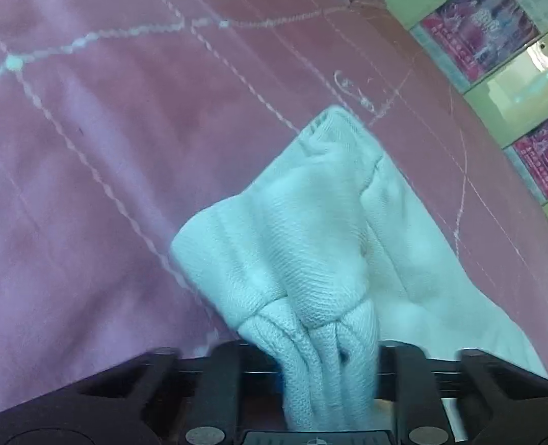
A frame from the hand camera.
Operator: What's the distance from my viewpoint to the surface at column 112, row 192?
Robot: 0.139 metres
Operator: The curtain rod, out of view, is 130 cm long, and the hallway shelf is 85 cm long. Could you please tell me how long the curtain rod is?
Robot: 130 cm
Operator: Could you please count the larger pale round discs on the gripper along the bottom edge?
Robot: There are two larger pale round discs.
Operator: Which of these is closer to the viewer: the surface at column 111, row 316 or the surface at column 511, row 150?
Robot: the surface at column 111, row 316
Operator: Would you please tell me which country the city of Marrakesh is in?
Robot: Marrakesh is in Morocco.
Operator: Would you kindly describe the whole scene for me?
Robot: A pale, crumpled cloth is bunched up between the dark jaws of a gripper at the bottom of the photo. It lies over a mauve-pink quilted surface with lines of light stitching. Pale and pink patterned panels show in the top right corner.
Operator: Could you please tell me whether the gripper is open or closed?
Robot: Partly open
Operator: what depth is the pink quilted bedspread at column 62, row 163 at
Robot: 0.129 metres
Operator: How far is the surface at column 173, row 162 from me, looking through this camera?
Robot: 0.168 metres
